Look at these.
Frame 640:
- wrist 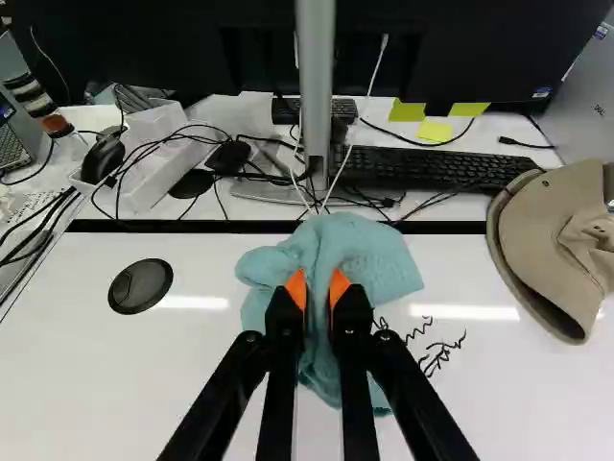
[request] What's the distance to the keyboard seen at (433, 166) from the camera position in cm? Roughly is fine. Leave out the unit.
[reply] 44
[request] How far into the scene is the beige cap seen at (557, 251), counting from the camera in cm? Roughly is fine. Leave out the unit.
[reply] 35
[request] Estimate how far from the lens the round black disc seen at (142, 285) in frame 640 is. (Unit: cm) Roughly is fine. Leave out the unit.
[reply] 34
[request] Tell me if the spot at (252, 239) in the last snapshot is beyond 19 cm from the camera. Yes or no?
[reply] Yes.
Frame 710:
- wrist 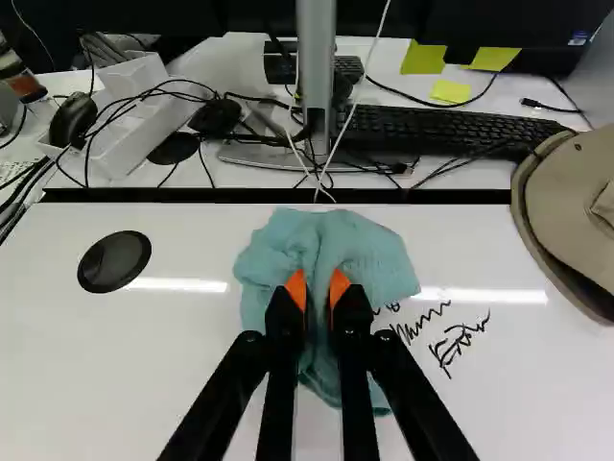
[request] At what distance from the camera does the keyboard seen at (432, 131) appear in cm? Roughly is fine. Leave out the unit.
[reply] 38
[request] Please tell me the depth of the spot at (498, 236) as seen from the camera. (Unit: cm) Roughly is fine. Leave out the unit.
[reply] 31
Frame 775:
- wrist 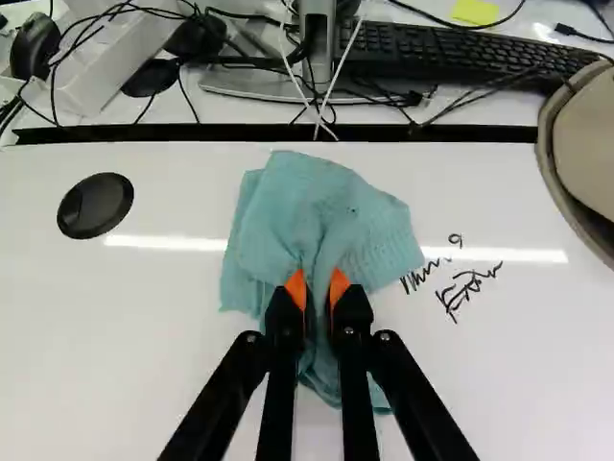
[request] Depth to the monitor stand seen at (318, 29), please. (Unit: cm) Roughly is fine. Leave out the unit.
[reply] 26
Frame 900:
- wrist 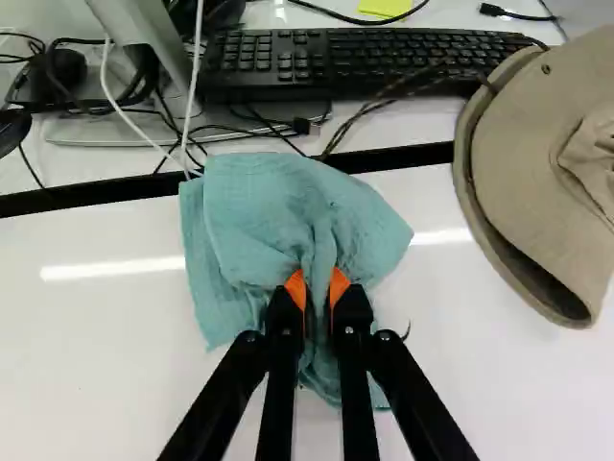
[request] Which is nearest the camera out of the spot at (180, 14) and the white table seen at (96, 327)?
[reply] white table seen at (96, 327)
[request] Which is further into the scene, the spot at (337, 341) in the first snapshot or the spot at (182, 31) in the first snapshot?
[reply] spot at (182, 31) in the first snapshot
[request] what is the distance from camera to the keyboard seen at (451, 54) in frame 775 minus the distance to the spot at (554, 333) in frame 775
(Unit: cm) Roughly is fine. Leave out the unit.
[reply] 9
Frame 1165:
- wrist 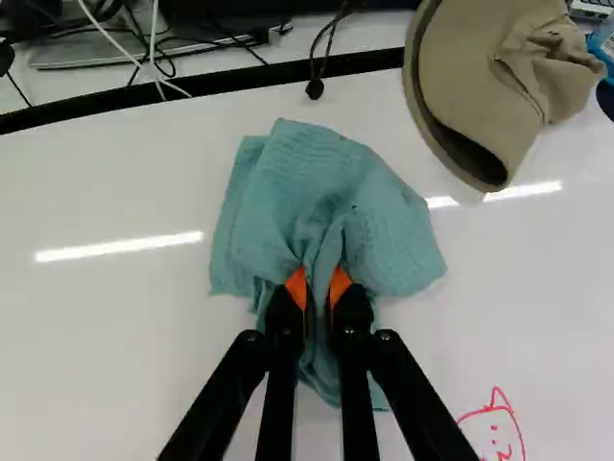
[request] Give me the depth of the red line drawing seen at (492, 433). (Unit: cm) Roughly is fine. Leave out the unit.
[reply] 18
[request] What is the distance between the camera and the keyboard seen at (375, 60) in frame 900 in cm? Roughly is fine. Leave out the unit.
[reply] 26
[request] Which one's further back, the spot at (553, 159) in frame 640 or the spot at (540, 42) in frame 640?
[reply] spot at (553, 159) in frame 640
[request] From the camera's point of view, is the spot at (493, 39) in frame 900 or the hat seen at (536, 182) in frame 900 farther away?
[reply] spot at (493, 39) in frame 900
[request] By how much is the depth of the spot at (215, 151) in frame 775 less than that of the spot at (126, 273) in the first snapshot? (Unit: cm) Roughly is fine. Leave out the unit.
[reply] 5
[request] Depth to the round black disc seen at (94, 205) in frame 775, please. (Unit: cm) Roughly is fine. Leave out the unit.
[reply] 26
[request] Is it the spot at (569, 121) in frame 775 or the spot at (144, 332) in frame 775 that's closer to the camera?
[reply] spot at (144, 332) in frame 775
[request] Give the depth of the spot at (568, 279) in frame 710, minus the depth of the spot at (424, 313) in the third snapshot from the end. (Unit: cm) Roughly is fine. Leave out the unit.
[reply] 5
